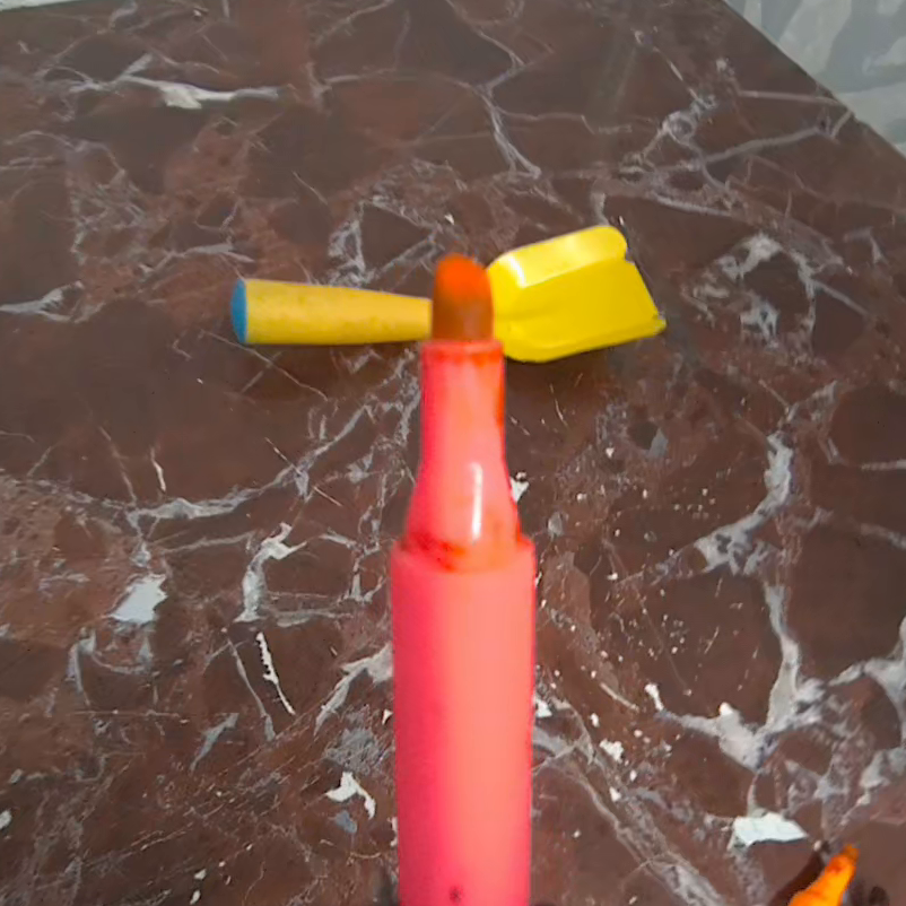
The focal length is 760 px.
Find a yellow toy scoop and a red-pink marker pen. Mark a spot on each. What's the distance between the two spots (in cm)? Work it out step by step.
Yellow toy scoop: pixel (574, 299), depth ≈ 38.6 cm
Red-pink marker pen: pixel (461, 567), depth ≈ 7.4 cm
Gap across the image ≈ 12.1 cm
Depth gap = 38.6 - 7.4 = 31.2 cm
Total distance = √(gap across the image² + depth gap²) = √(12.1² + 31.2²) = 33.5 cm
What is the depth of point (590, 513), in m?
0.34
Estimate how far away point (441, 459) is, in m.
0.07
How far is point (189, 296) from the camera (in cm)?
36.0
